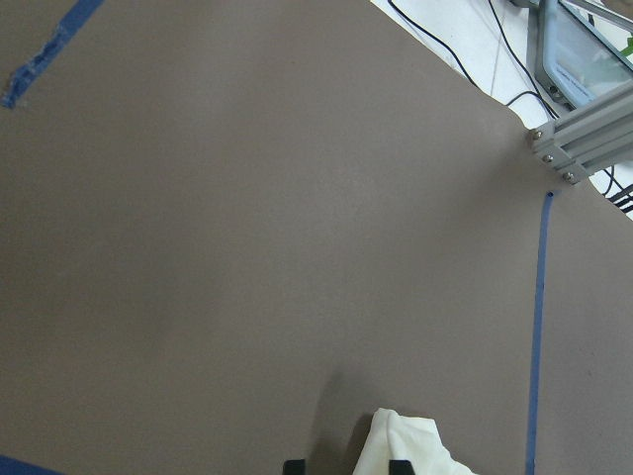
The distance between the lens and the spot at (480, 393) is 13.0 inches.
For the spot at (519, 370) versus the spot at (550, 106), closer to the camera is the spot at (519, 370).
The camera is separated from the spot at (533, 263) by 16.1 inches.
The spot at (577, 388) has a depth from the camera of 15.3 inches.
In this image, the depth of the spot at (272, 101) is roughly 12.2 inches.
